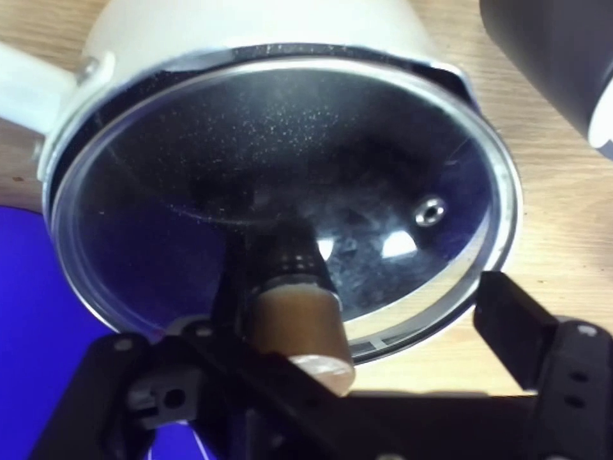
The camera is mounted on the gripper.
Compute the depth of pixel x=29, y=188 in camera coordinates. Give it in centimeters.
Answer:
Approximately 24.8 cm.
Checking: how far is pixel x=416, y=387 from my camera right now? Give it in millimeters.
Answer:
Approximately 569 mm.
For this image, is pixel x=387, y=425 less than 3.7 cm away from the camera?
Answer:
No.
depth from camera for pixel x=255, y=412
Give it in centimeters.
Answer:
Approximately 9.0 cm.
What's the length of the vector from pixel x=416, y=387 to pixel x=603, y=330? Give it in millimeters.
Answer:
Approximately 478 mm.
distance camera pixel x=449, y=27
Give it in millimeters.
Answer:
Approximately 214 mm.
